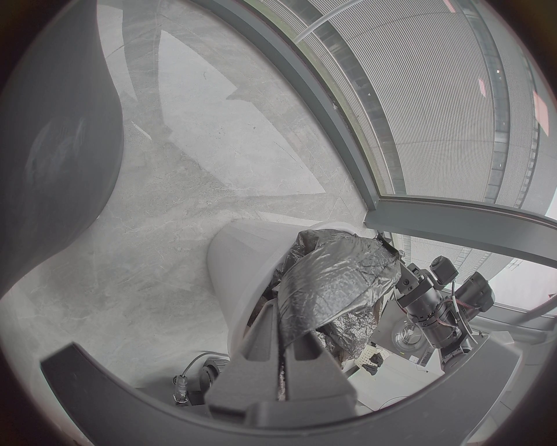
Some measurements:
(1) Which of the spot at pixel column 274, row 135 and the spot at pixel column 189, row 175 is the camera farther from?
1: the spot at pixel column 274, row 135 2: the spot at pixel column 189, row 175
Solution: 1
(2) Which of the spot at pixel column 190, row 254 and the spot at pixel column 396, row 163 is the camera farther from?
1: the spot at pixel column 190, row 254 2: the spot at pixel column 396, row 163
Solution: 2
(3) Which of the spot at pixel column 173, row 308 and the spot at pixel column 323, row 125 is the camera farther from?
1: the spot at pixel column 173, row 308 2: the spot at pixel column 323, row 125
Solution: 2
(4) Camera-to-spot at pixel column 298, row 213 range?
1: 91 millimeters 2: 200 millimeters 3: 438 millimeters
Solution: 3
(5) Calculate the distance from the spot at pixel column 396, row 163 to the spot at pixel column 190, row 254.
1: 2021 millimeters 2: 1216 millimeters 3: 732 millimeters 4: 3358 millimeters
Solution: 3
